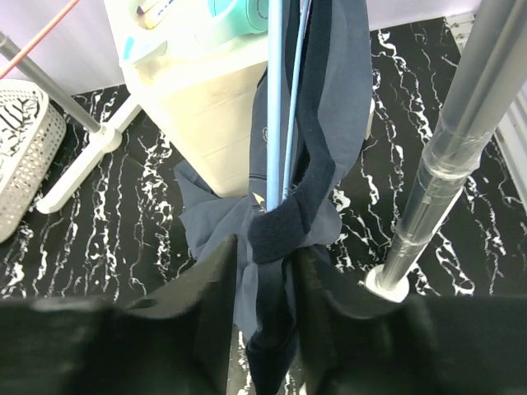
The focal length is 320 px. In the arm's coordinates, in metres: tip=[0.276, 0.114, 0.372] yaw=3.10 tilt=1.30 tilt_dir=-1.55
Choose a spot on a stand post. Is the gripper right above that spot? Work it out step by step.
Stand post: pixel (449, 181)
Where the gripper would land: (262, 242)
Gap right in the image ~ 0.087 m
Gap up in the image ~ 0.025 m
Image right, in the arm's axes = (cos(yaw), sin(yaw)) = (cos(3.10), sin(3.10)) = (-0.999, 0.042)
Image up, in the arm's axes = (-sin(yaw), cos(yaw)) = (-0.042, -0.999)
Move = gap right * image right + gap up * image up = 0.087 * (-0.999, 0.042) + 0.025 * (-0.042, -0.999) = (-0.088, -0.021) m
Target = tip + move = (0.276, 0.114) + (-0.088, -0.021) = (0.188, 0.093) m
Length of the move = sqrt((-0.088)**2 + (-0.021)**2) = 0.090 m
Lined up (within 0.02 m)? 0.090 >= 0.02, so no
